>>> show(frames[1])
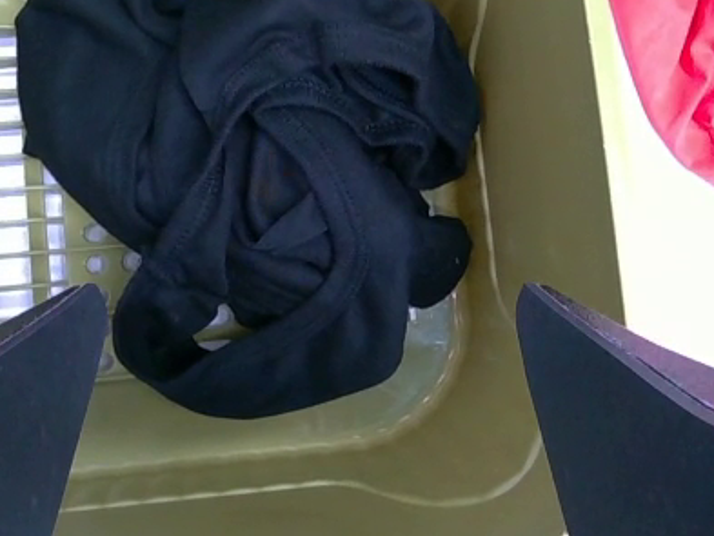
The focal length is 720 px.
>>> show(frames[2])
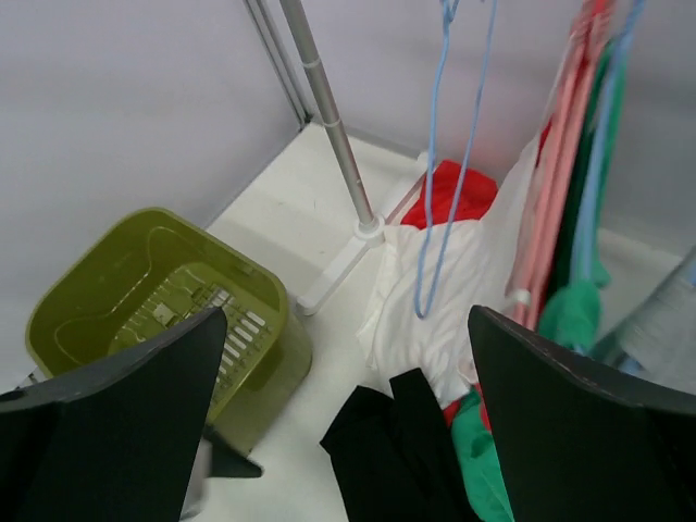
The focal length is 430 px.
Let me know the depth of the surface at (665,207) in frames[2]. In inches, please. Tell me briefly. About 22.7 in.
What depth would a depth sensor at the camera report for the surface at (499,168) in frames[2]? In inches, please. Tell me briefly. Maybe 28.6 in.
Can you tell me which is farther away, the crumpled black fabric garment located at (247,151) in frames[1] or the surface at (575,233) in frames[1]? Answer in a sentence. The crumpled black fabric garment located at (247,151) in frames[1] is further.
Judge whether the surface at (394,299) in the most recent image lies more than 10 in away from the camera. yes
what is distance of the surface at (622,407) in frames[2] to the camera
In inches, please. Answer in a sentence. I'd estimate 2.6 in.
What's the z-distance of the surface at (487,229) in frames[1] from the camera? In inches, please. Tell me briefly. Close to 12.7 in.
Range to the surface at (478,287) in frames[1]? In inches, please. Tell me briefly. Looks like 13.3 in.
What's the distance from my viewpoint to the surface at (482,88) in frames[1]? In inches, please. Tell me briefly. Approximately 12.2 in.
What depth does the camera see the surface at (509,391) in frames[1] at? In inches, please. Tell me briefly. 11.6 in from the camera.
